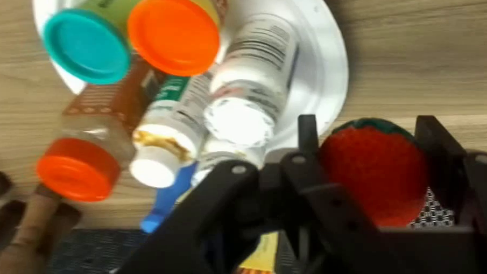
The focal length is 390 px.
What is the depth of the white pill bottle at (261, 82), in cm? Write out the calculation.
Physical span ≈ 4.3 cm
Edges: (220, 66), (287, 93)
Apparent span = sqrt((287 - 220)^2 + (93 - 66)^2) = 72 px
Distance = focal length * physical span / apparent span = 390 * 4.3 / 72 = 23.3 cm
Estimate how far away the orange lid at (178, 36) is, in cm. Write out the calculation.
Physical span ≈ 5.0 cm
Edges: (131, 13), (215, 55)
Apparent span = sqrt((215 - 131)^2 + (55 - 13)^2) = 94 px
Distance = focal length * physical span / apparent span = 390 * 5.0 / 94 = 20.7 cm
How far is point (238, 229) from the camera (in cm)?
11.4
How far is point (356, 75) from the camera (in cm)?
29.4
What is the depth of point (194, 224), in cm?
9.5
